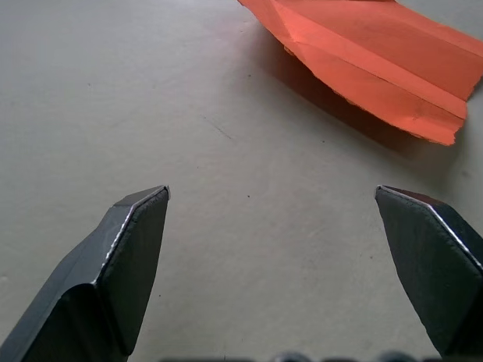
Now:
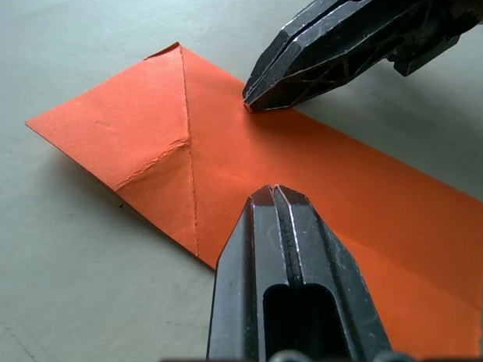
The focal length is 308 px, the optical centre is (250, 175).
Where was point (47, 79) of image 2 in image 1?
[191, 18]
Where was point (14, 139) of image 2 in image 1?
[182, 46]
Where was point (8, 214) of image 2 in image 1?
[188, 80]
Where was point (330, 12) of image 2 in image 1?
out of view
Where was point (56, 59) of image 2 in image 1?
[193, 8]
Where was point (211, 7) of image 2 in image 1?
out of view
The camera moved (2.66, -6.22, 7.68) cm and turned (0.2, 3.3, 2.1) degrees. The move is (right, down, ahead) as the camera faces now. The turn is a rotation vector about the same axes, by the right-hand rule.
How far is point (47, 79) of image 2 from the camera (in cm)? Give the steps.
Same point in image 1: (191, 18)
Lens distortion: small
Without the rotation = (191, 18) rotated by (-0.2, -3.3, -2.1) degrees = (167, 20)
Parallax in x = 167 - 47 = 120 px
Pixels from centre = 167 - 250 = -83 px
Depth = (focal length * move right - pixels from centre * move ahead) / parallax = (308 * 2.66 - (-83) * 7.68) / 120 = (819.28 - (-637.44)) / 120 = 1456.72 / 120 = 12.1 cm
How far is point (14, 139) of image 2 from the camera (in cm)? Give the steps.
Same point in image 1: (182, 46)
Lens distortion: small
Without the rotation = (182, 46) rotated by (-0.2, -3.3, -2.1) degrees = (158, 48)
Parallax in x = 158 - 14 = 144 px
Pixels from centre = 158 - 250 = -92 px
Depth = (focal length * move right - pixels from centre * move ahead) / parallax = (308 * 2.66 - (-92) * 7.68) / 144 = (819.28 - (-706.56)) / 144 = 1525.84 / 144 = 10.6 cm
